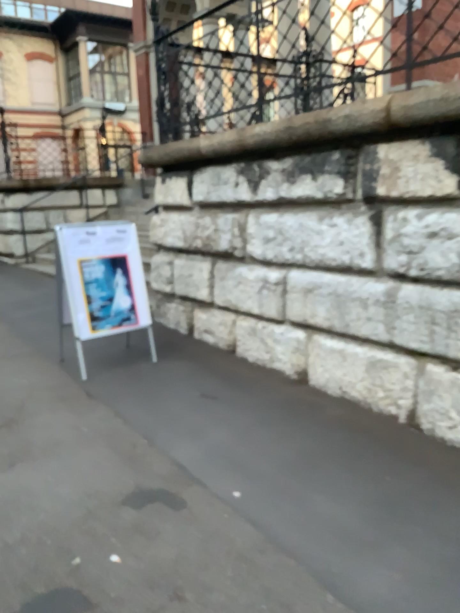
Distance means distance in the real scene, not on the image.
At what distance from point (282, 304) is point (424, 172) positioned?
56.1 inches

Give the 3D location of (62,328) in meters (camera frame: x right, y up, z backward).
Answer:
(-1.40, -0.24, -4.34)

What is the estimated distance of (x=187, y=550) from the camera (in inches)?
82.4

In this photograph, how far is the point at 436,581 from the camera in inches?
74.9

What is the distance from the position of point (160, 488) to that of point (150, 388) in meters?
1.31

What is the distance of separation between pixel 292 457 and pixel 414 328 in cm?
103

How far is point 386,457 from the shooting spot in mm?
2746

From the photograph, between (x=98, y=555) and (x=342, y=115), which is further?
(x=342, y=115)

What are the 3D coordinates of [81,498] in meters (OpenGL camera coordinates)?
(-0.70, -0.94, -2.45)

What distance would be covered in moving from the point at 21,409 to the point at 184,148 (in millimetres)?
2598

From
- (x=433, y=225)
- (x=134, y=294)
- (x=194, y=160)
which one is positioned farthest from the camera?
(x=194, y=160)

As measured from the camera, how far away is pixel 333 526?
7.23ft

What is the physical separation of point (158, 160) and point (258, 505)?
355 centimetres

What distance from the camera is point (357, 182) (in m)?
3.32

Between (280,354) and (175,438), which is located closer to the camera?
(175,438)

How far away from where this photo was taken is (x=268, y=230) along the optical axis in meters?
4.00

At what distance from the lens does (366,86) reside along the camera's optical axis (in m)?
3.21

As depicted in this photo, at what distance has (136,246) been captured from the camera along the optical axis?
183 inches

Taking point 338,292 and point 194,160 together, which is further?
point 194,160

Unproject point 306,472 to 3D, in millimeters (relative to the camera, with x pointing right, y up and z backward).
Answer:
(394, -874, -2629)

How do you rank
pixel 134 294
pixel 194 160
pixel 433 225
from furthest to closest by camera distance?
pixel 194 160 > pixel 134 294 > pixel 433 225

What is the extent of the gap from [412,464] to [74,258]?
9.16ft

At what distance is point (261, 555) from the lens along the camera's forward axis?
2061 mm
